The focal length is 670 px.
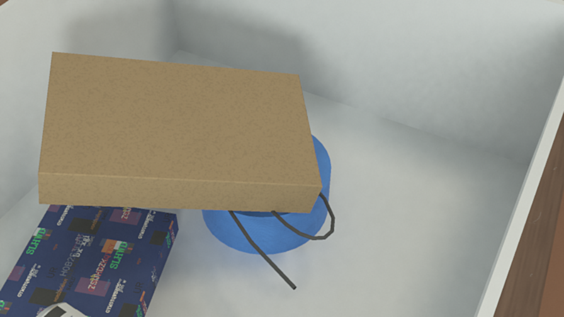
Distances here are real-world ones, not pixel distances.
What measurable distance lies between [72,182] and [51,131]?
0.041 m

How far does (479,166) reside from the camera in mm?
622

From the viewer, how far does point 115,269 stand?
51.4 centimetres

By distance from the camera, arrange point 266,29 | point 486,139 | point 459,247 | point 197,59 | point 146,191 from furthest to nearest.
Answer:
point 197,59 > point 266,29 > point 486,139 > point 459,247 > point 146,191

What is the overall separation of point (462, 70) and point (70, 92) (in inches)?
12.96

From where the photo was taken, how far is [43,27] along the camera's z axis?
0.546 meters

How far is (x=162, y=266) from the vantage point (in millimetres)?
537

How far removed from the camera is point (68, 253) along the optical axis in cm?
52.4

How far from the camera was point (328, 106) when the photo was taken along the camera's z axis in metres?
0.681

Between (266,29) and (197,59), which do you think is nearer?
(266,29)

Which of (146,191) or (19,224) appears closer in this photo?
(146,191)

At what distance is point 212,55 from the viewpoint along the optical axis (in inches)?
28.70

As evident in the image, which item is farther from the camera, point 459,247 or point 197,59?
point 197,59

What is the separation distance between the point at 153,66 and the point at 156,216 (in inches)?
4.78

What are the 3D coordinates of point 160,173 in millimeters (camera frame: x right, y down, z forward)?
(-84, 10, 465)

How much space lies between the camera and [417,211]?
0.584 m

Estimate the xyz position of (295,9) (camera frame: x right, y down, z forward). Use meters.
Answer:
(0.013, -0.141, 0.635)

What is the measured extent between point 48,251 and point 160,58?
0.270 m

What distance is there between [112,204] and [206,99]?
10.9 cm

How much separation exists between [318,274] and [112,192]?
17.6 centimetres

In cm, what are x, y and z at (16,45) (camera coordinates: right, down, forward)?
(-20.7, -8.8, 52.6)

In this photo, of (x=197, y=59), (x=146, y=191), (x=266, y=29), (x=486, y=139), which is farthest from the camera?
(x=197, y=59)

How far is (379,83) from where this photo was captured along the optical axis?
645 mm
